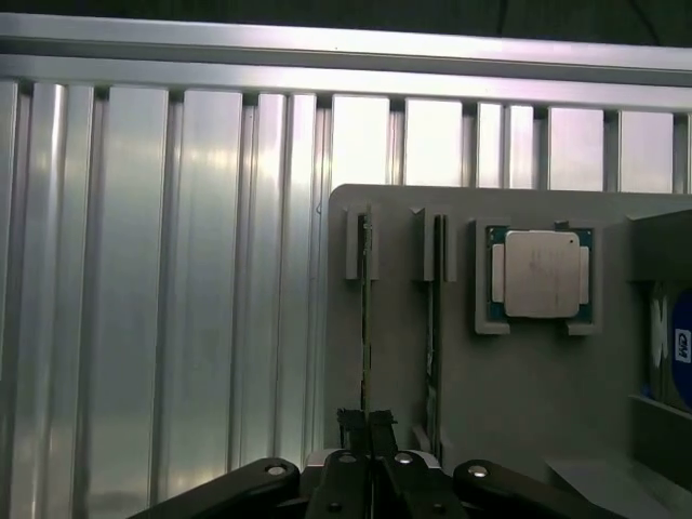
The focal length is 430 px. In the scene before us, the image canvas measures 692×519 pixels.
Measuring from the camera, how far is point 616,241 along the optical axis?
0.736 ft

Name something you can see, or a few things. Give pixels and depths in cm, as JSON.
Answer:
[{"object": "flat grey plastic holder block", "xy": [541, 411], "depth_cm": 21.9}]

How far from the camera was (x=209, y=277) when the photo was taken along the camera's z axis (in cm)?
22.5

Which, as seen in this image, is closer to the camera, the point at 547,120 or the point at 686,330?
the point at 686,330

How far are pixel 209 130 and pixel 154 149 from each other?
0.102ft

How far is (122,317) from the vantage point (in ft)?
0.73

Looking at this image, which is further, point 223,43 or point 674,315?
point 223,43

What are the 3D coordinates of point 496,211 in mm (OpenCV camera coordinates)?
(80, -28, 223)

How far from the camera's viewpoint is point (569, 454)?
21.9 centimetres

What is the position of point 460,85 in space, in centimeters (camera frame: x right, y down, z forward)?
(6.3, -9.8, 23.3)

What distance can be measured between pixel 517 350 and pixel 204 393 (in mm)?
164

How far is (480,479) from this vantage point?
96mm

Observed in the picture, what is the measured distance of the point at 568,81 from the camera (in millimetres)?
236

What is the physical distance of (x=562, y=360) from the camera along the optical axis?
220 mm

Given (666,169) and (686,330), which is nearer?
(686,330)

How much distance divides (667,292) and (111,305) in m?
0.28

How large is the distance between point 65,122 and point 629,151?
0.31 metres

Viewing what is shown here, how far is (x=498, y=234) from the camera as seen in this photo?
0.695ft
